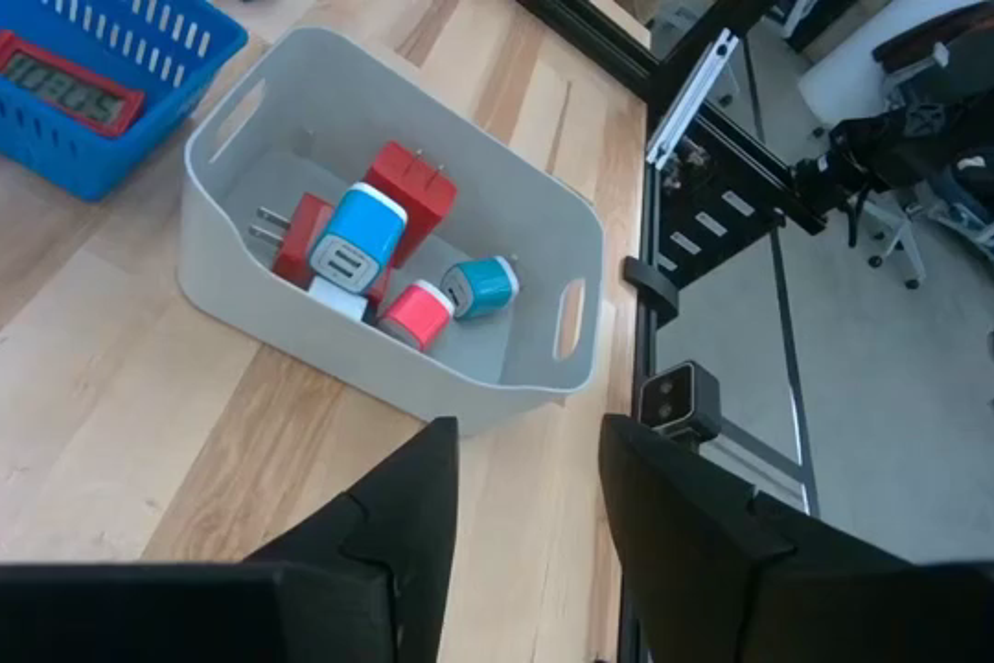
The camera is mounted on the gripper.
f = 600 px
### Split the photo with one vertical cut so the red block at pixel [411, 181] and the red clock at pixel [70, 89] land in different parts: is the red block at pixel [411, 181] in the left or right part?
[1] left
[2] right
2

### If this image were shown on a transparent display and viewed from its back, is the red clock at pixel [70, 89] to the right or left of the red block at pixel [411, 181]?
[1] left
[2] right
2

